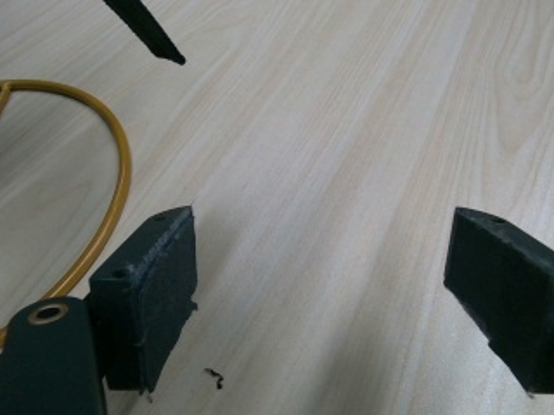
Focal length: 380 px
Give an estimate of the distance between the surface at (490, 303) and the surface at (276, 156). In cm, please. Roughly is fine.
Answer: 12 cm
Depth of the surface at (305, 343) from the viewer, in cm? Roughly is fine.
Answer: 13 cm
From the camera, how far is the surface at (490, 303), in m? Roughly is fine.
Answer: 0.08 m
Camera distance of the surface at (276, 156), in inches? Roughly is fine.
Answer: 7 in
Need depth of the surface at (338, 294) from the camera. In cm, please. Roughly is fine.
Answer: 14 cm
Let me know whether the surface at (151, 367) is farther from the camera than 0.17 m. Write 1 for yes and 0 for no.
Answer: 0
